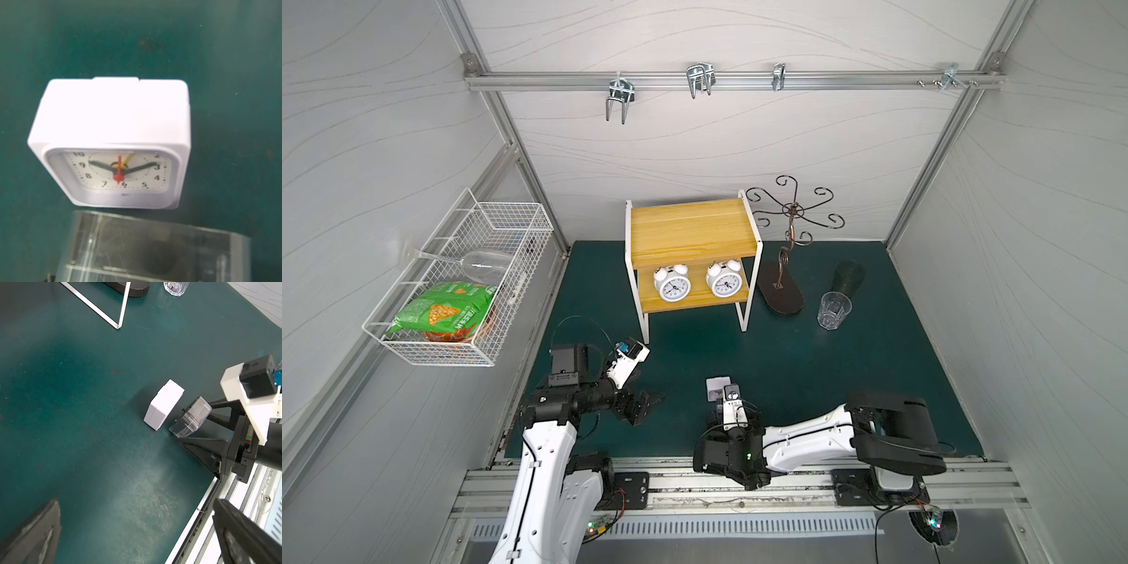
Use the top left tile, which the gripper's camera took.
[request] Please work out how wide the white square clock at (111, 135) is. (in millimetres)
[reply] Around 62mm across.
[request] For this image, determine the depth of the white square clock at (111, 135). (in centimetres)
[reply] Approximately 8.3cm.
